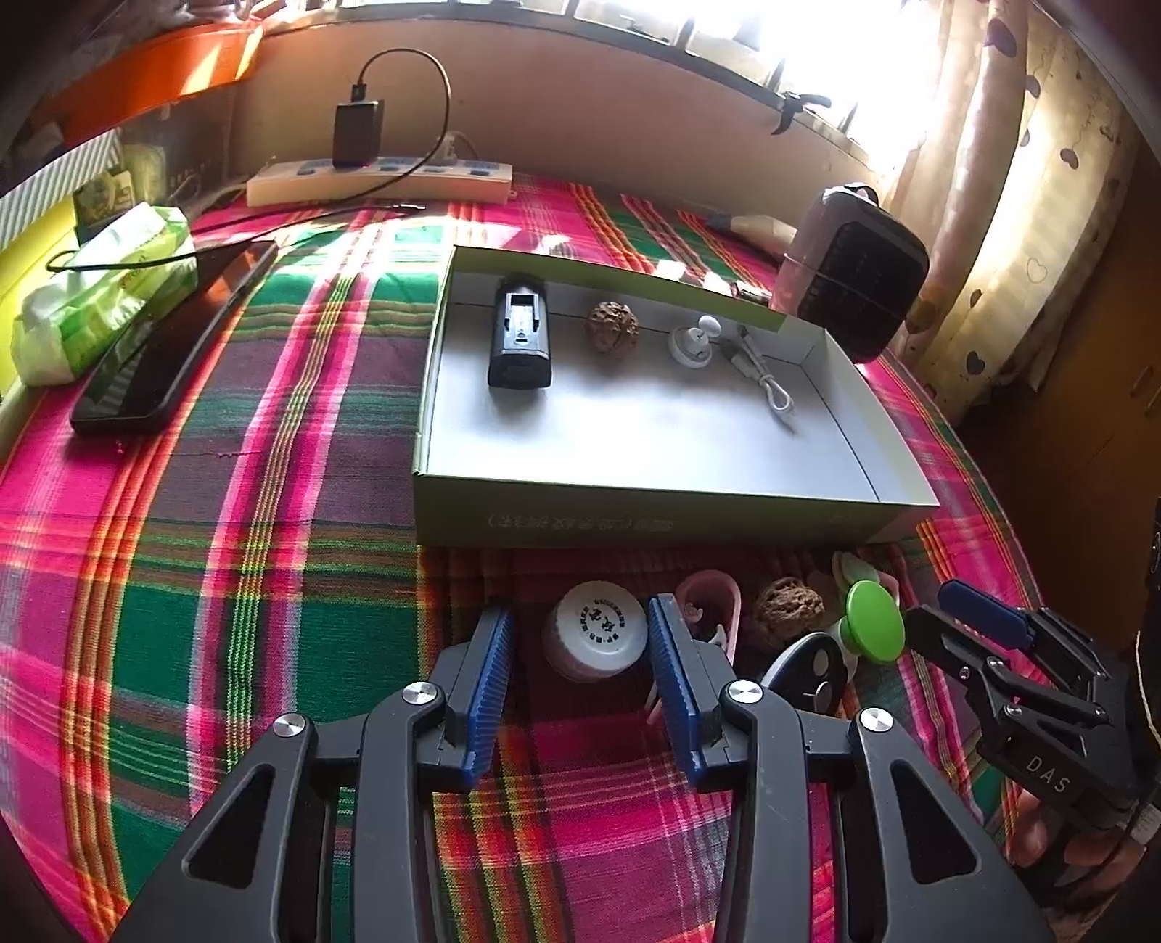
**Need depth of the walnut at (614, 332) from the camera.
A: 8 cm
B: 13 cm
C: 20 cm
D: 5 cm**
C: 20 cm

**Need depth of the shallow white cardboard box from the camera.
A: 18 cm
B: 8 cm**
A: 18 cm

